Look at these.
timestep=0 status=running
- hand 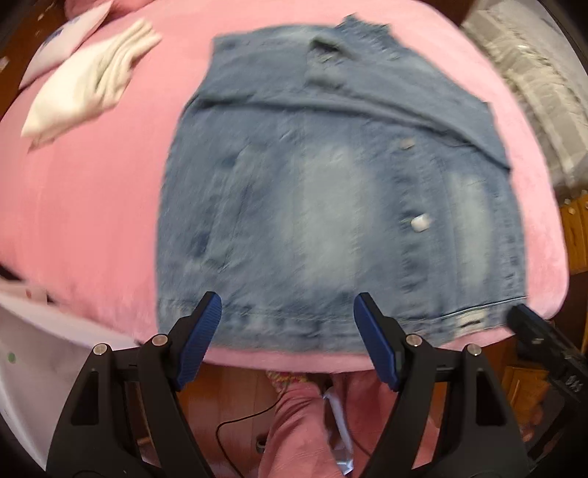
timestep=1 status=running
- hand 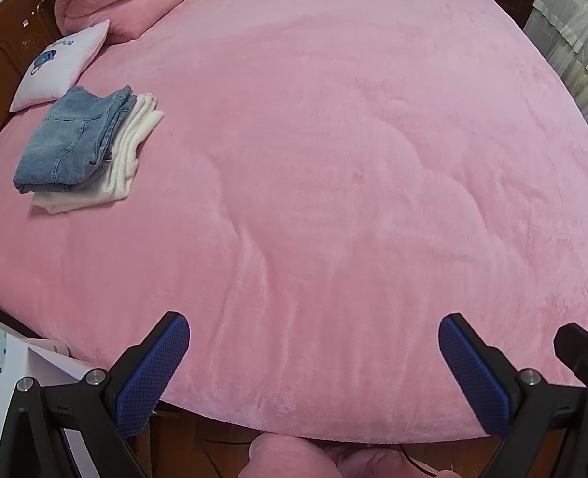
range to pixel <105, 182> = 56.8 cm
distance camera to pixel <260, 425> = 42.8 cm
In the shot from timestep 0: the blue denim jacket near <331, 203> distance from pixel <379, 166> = 8.3 cm
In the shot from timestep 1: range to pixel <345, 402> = 41.8 cm
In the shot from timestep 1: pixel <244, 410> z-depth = 43.3 cm
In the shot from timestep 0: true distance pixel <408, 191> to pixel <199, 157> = 25.2 cm
